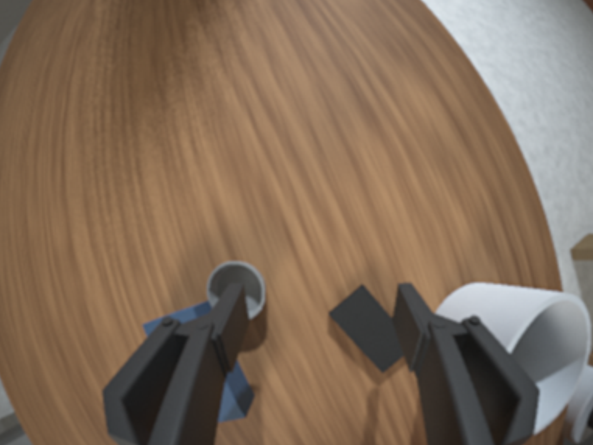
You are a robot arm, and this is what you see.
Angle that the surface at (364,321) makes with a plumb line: 90 degrees
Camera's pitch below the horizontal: 82 degrees
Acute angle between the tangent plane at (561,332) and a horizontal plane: 90 degrees
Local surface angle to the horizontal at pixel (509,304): 90 degrees
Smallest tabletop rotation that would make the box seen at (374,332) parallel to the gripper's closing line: 50 degrees
